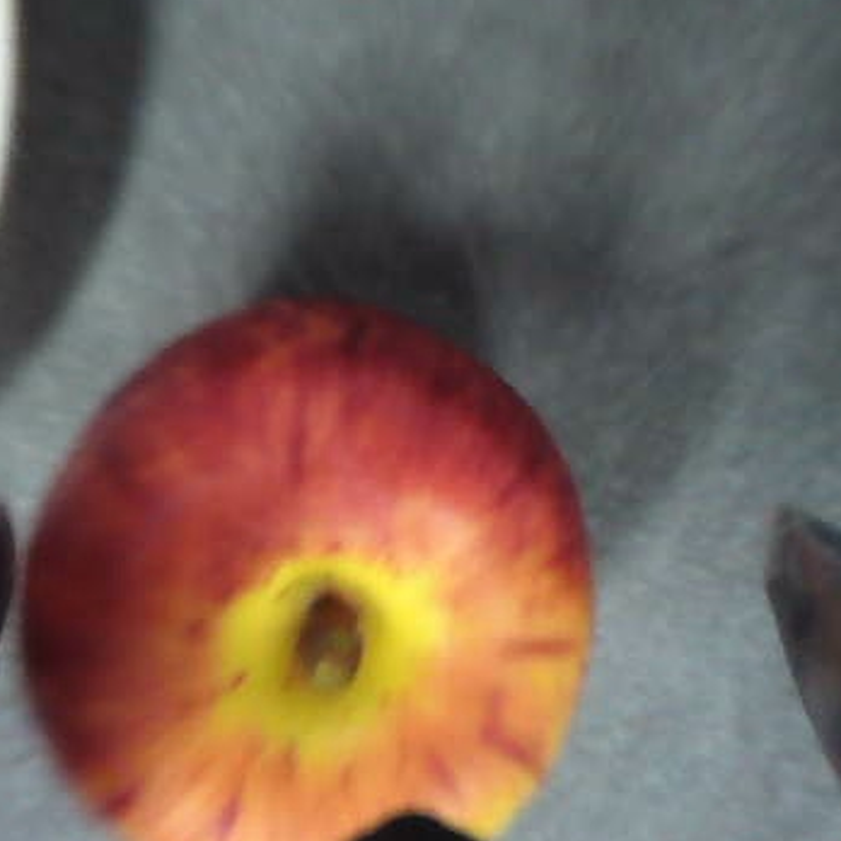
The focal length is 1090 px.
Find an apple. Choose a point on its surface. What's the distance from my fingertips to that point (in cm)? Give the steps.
Where the fingertips would meet: pixel (395, 535), depth ≈ 13.4 cm
Apple: pixel (310, 581), depth ≈ 11.9 cm
Ahead = object depth - fingertip depth = 11.9 - 13.4 = -1.5 cm
Right of the fingertips ≈ -0.9 cm
Down from the fingertips ≈ 0.2 cm
Total distance = sqrt(ahead^2 + right^2 + down^2) = sqrt((-1.5)^2 + (-0.9)^2 + 0.2^2) = 1.8 cm
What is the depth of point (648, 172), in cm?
17.3
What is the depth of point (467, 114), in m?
0.173
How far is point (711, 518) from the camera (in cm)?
17.8
